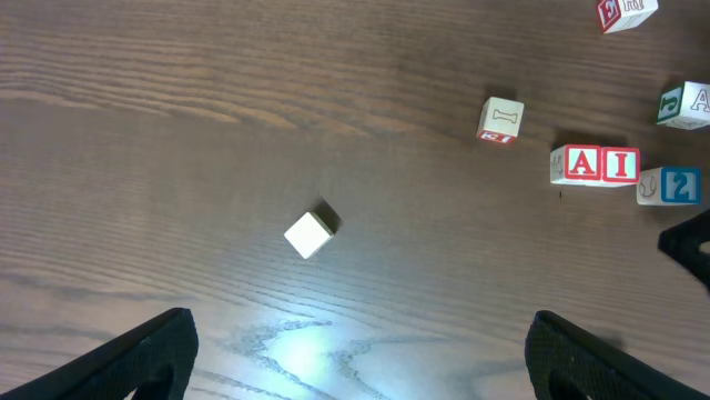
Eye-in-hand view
How far is it from the fingertips to the plain wood block at column 308, row 233 in centimeters?

Distance is 22.8 cm.

